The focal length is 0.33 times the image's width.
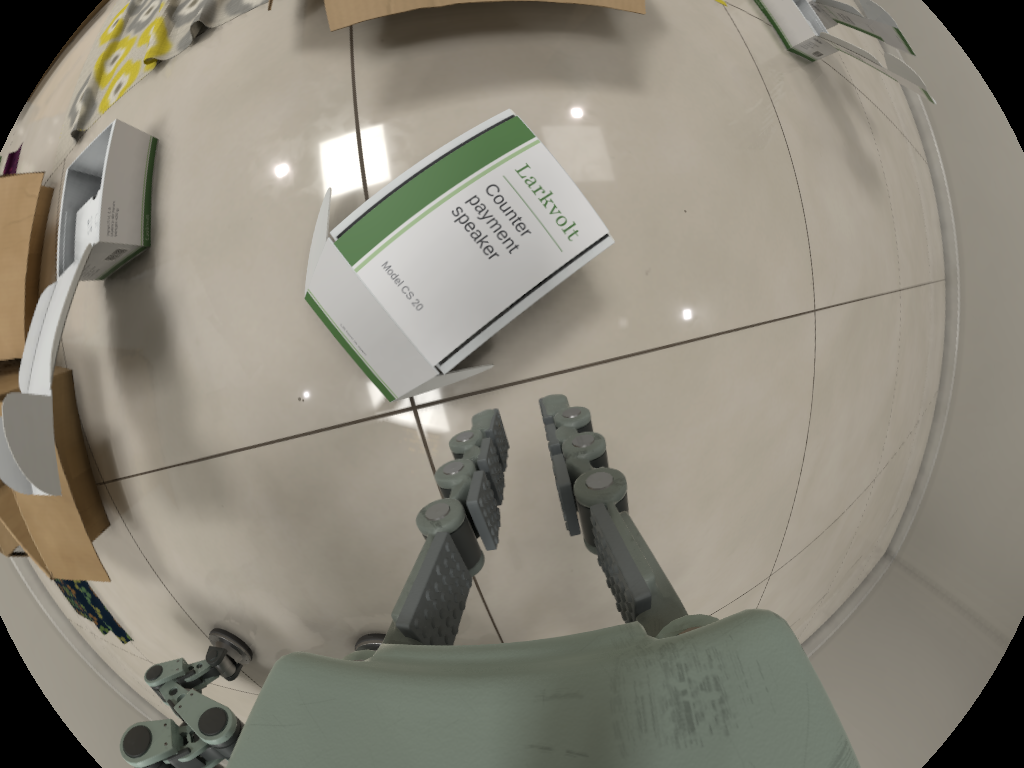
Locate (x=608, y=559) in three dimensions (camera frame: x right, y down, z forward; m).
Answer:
(0.022, 0.039, 0.066)

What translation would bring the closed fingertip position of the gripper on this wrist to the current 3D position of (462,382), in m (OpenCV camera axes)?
(-0.051, -0.027, 0.165)

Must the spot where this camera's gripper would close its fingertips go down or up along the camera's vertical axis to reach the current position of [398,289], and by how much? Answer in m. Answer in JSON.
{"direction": "up", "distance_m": 0.085}

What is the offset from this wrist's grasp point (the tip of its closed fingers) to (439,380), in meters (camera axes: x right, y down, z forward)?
(-0.059, -0.028, 0.101)

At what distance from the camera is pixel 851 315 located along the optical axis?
0.408 m

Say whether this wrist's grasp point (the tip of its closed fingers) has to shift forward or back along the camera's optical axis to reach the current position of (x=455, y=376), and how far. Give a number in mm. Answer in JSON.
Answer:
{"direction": "forward", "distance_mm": 109}

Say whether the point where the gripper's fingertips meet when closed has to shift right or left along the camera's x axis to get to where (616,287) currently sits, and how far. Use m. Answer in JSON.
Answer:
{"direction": "right", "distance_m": 0.099}

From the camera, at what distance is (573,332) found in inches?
12.58

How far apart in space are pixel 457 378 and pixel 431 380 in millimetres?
42

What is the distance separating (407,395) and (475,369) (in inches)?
2.52

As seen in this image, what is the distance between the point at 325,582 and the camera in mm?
339

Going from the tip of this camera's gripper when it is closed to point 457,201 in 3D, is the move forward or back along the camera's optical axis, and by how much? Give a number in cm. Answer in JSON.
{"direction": "forward", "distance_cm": 4.6}

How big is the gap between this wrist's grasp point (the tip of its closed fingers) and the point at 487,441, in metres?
0.022

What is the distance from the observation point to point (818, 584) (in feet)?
2.250

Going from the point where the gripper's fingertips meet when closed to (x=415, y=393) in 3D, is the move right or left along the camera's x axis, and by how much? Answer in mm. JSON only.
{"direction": "left", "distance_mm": 86}

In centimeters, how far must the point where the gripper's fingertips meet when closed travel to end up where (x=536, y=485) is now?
22.2

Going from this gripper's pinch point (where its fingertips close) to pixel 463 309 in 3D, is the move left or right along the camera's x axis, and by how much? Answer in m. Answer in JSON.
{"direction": "left", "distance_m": 0.036}

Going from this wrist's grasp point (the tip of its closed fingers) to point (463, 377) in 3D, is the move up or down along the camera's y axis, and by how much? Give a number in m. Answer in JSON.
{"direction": "up", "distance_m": 0.031}

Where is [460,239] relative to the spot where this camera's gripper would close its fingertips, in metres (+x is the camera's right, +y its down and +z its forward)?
(-0.038, -0.117, 0.053)

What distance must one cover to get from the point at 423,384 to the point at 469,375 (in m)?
0.051
